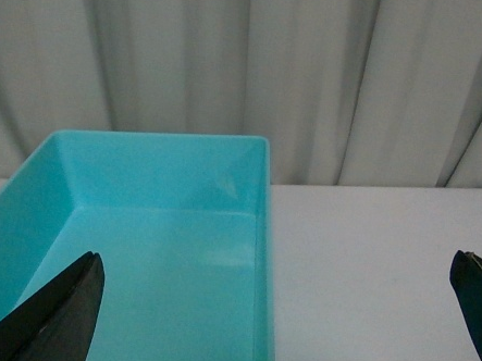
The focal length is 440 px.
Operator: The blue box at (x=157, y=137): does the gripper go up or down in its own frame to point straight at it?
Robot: Down.
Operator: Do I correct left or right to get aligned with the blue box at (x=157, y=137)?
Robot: Left.
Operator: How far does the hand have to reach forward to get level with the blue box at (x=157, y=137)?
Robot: Approx. 34.4 cm.
